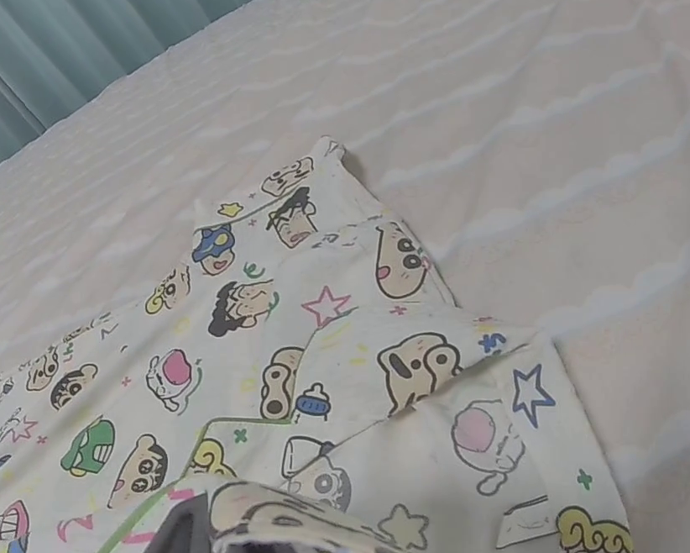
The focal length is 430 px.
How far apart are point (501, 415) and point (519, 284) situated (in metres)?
0.074

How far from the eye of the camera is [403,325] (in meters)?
0.223

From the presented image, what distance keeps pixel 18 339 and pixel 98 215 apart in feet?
0.669

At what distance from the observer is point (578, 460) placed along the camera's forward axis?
16.8 centimetres

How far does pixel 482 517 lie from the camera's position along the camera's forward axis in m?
0.172

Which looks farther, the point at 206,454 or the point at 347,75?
the point at 347,75

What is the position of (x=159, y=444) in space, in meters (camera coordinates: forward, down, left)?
(0.250, 0.109, 0.114)

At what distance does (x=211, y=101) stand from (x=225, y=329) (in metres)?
0.445

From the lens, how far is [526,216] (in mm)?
266

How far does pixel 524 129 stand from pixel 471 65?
0.400 ft

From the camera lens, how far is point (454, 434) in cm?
19.6

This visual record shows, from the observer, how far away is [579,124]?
294 millimetres

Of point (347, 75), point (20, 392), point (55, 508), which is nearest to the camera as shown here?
point (55, 508)

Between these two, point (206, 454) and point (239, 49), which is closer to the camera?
point (206, 454)

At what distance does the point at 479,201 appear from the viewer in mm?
287

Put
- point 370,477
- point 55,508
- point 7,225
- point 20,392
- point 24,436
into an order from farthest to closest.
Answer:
point 7,225 > point 20,392 > point 24,436 > point 55,508 > point 370,477

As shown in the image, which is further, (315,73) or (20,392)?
(315,73)

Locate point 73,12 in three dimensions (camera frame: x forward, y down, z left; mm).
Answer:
(1101, -894, 835)

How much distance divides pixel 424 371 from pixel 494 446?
0.151 feet

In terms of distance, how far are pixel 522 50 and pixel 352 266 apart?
0.279 metres

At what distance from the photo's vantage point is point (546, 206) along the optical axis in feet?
0.870

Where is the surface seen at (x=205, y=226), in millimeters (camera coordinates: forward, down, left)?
(364, -44, 120)

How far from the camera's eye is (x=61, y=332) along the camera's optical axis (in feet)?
1.196
